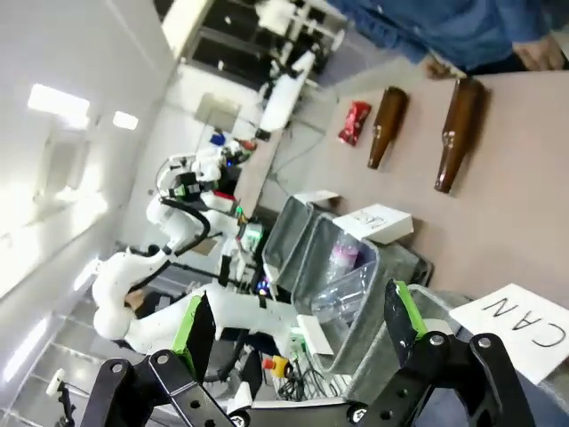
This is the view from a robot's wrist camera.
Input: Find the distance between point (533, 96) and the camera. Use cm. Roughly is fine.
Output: About 29 cm
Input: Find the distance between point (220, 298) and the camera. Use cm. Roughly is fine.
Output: About 90 cm
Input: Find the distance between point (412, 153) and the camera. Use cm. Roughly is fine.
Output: About 57 cm
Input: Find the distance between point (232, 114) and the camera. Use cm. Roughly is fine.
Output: About 474 cm
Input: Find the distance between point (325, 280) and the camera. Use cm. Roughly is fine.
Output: About 66 cm
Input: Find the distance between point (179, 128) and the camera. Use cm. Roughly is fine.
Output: About 476 cm
